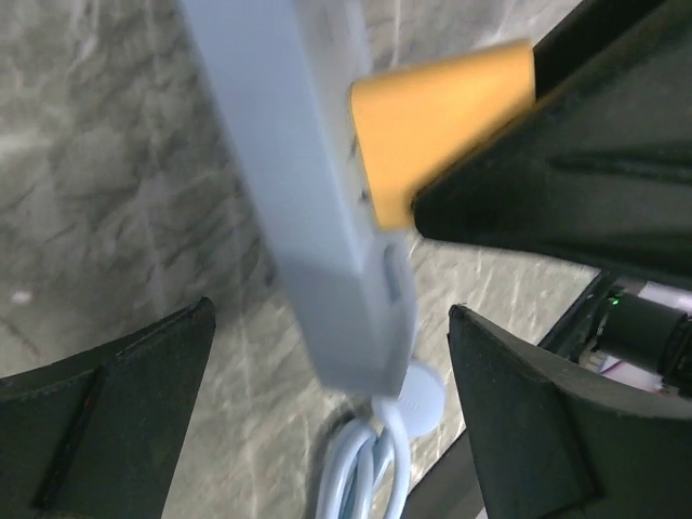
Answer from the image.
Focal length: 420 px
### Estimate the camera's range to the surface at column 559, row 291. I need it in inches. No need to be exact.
14 in.

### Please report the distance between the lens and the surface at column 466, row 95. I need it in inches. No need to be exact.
It's about 4 in away.

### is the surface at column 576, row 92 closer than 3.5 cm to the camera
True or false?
False.

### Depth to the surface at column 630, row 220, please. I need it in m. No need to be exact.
Somewhere near 0.09 m.

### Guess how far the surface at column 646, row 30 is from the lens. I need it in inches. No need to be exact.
Approximately 3 in.

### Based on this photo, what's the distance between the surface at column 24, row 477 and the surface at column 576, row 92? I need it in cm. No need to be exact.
Approximately 12 cm.

